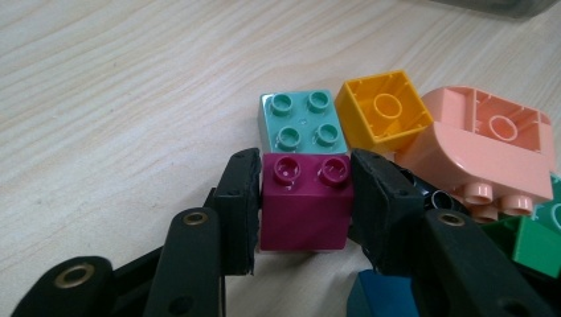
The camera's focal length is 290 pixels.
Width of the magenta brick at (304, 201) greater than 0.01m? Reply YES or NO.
YES.
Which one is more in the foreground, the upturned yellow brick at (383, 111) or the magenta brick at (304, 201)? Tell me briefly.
Going with the magenta brick.
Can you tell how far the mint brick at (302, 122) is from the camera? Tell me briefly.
Close to 0.12m.
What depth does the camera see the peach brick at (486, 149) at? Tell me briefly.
It's about 0.11m away.
